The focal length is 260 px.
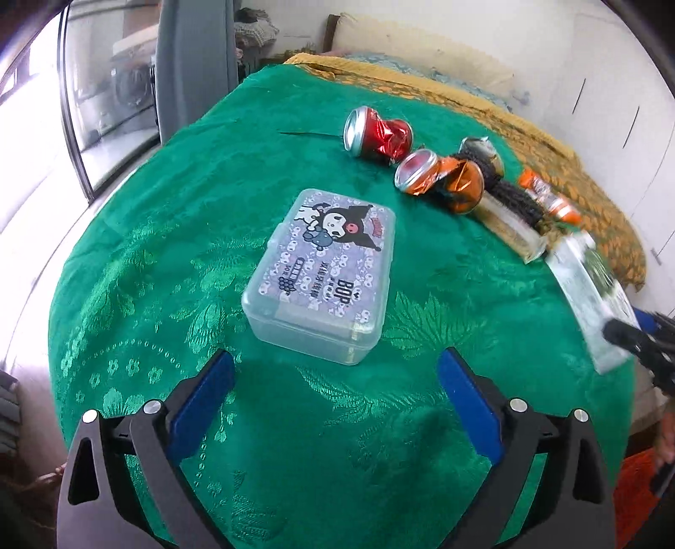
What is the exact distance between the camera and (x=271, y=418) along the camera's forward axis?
0.097 metres

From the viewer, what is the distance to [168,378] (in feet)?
0.324

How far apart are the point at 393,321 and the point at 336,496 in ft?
0.308

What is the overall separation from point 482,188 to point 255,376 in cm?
22.0

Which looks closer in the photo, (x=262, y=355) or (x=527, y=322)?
(x=262, y=355)

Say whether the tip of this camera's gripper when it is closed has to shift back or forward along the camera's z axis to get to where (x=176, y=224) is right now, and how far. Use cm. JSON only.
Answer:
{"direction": "forward", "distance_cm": 2.8}

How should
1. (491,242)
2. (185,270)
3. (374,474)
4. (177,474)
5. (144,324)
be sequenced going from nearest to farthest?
(177,474)
(374,474)
(144,324)
(185,270)
(491,242)

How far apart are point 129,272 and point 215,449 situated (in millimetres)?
116

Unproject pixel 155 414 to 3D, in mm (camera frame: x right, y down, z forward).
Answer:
(-56, 41, 57)

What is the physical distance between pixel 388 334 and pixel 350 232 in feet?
0.184

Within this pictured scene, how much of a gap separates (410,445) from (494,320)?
100mm

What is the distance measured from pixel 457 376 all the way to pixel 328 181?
18.9 cm

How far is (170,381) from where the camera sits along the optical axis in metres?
0.098

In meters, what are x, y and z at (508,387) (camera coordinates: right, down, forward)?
(0.100, 0.061, 0.118)

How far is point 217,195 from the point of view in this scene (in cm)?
18.6

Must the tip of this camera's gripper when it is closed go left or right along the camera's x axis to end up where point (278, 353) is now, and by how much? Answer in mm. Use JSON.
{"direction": "left", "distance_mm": 28}

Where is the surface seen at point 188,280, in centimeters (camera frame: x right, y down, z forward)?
(-8.7, -0.1, 13.4)

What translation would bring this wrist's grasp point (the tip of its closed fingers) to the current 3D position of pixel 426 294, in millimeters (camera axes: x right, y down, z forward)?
(55, -27, 22)

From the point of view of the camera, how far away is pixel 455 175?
0.187 meters

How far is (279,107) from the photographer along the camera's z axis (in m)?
0.362

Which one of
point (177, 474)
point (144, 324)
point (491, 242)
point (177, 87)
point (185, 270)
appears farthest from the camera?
point (177, 87)

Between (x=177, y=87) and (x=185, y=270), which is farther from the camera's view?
(x=177, y=87)

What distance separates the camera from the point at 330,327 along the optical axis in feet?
0.330

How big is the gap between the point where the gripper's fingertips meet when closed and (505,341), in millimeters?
109

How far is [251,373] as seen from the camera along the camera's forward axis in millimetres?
109

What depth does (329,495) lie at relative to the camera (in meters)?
0.079

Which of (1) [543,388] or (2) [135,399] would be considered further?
(1) [543,388]
